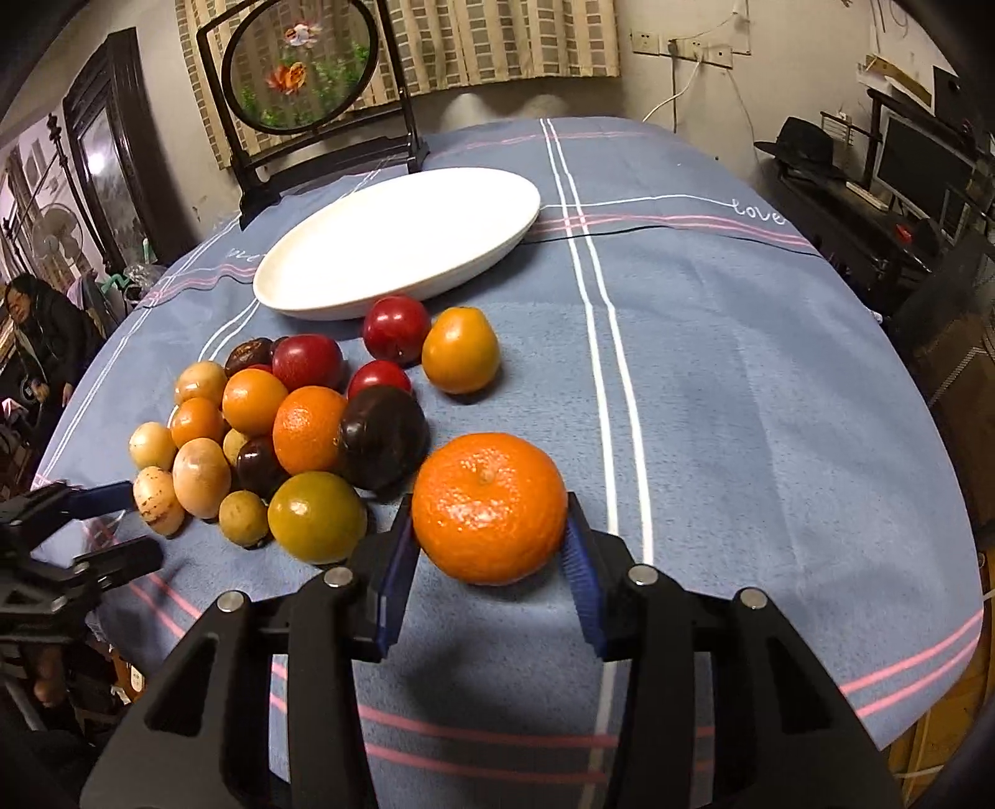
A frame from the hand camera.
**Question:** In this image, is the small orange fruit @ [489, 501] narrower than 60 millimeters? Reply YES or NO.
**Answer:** YES

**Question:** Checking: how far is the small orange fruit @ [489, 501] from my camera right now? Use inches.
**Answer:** 3.7 inches

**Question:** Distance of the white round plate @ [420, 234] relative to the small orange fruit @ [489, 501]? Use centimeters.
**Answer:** 29.6 centimeters

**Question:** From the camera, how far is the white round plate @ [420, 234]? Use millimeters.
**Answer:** 319 millimeters

